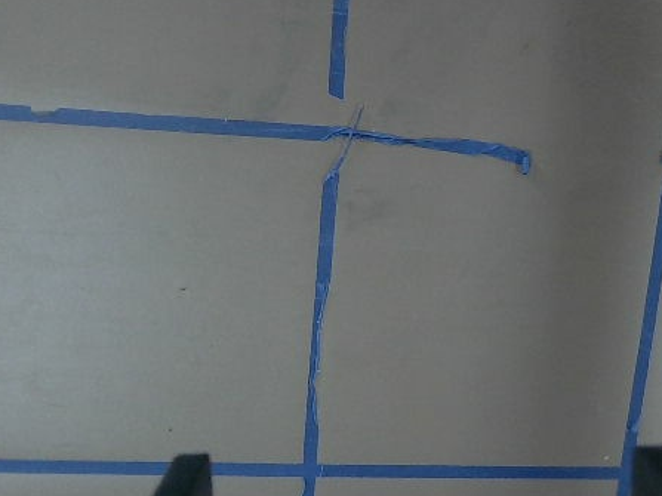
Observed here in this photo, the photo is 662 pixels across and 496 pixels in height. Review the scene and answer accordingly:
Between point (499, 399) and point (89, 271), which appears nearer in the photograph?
point (89, 271)

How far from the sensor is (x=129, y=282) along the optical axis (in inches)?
18.11

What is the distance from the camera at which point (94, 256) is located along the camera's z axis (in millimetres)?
455

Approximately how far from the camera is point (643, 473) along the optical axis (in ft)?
0.452

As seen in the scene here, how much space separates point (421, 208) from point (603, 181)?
0.128m

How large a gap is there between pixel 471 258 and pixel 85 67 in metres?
0.279

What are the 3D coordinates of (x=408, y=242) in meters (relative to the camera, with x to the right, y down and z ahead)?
(0.052, -0.004, 0.465)

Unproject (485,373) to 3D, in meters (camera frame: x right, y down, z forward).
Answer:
(0.109, 0.089, 0.488)

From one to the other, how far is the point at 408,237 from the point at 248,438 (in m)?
0.179

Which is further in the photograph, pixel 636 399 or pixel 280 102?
pixel 636 399

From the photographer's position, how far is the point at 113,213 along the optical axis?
17.72 inches

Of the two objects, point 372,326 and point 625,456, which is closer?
point 372,326

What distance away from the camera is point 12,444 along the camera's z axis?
479mm

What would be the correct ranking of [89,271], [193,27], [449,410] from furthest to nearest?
[449,410] > [89,271] > [193,27]

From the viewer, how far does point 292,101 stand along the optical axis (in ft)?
1.448

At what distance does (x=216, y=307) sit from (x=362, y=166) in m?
0.135

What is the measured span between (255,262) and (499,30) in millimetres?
222

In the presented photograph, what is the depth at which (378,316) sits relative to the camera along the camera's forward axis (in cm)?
47.5

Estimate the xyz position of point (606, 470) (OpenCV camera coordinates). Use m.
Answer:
(0.205, 0.165, 0.509)

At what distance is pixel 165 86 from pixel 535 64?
24.0 cm

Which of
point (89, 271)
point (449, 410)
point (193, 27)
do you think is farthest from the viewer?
point (449, 410)

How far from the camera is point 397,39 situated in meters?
0.437

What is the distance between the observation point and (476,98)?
17.60 inches
